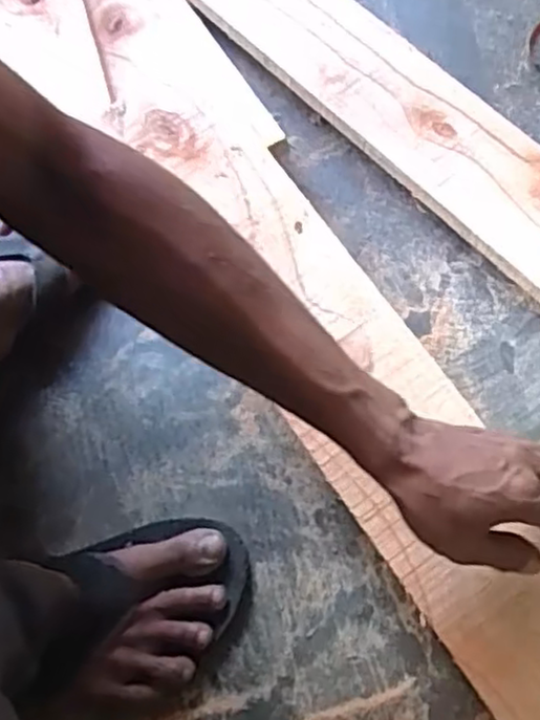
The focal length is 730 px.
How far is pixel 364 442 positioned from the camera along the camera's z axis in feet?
1.378

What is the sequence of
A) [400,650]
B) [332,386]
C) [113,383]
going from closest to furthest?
[332,386]
[400,650]
[113,383]

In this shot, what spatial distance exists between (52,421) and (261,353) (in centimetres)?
31.2

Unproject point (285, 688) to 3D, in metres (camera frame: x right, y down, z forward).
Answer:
(0.016, 0.240, 0.557)

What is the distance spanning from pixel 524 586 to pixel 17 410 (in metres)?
0.432

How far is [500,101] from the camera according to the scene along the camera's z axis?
660mm

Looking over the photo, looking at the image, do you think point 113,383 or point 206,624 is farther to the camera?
point 113,383

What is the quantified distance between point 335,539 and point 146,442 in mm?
179

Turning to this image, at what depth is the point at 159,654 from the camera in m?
0.563

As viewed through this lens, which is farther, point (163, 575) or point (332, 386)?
point (163, 575)

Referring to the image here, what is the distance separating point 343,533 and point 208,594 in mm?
109

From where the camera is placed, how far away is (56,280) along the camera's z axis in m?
0.651

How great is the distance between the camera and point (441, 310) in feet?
2.031

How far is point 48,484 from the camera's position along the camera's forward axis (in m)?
0.646

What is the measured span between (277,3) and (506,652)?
616mm

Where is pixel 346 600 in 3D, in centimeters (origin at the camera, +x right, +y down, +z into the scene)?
(6.2, 18.2, 56.5)

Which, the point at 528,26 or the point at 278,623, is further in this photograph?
the point at 528,26

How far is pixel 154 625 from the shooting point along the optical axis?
1.855 ft

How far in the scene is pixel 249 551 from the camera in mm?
594

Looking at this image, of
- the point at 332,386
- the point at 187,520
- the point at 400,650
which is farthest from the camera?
the point at 187,520

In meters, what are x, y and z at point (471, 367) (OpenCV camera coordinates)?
(0.172, 0.006, 0.598)

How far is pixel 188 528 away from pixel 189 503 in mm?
32

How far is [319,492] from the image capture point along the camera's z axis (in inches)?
23.48
